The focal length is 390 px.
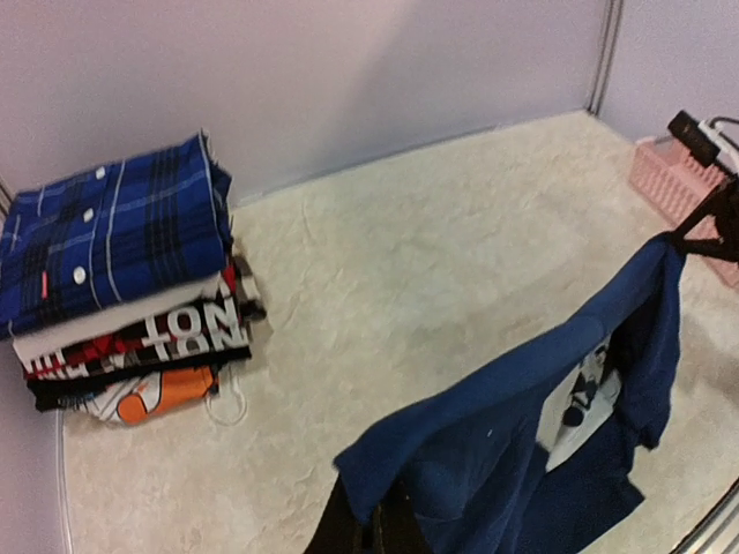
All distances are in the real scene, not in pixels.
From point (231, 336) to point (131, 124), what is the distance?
0.355 metres

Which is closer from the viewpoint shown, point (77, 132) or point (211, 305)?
point (211, 305)

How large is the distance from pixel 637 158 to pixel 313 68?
1.815ft

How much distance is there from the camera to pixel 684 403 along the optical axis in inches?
13.57

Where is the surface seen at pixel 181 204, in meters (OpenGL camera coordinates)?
(-0.169, 0.060, -0.329)

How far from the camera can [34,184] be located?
0.451 m

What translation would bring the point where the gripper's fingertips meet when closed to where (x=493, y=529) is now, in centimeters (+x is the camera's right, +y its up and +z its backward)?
(6.6, -8.2, -7.5)

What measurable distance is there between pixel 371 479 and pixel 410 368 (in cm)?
35.4

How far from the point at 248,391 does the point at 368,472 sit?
0.376 m

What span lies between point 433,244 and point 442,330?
0.137 meters

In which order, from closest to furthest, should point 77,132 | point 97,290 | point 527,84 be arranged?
point 97,290
point 77,132
point 527,84

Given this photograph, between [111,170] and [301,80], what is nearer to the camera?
[111,170]

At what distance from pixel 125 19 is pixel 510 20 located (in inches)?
24.23

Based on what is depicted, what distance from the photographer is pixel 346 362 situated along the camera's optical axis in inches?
17.00

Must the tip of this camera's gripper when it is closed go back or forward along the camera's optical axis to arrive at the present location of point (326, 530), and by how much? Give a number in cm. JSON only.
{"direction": "back", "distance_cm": 3.1}

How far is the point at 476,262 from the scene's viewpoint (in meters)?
0.508

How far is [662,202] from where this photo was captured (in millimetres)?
526

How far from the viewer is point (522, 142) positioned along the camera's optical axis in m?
0.681

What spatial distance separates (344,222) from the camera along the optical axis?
0.576 m

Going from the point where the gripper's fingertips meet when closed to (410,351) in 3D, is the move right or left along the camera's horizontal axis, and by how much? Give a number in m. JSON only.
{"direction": "right", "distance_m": 0.049}

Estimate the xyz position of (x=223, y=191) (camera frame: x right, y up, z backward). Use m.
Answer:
(-0.138, 0.077, -0.356)

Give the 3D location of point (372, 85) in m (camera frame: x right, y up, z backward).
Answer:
(0.009, 0.298, -0.586)

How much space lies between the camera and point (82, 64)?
37.9 centimetres

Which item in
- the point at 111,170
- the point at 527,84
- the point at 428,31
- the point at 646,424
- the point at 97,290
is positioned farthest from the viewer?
the point at 527,84

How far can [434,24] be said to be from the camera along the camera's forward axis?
0.540 m

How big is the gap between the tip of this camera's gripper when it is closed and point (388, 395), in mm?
322
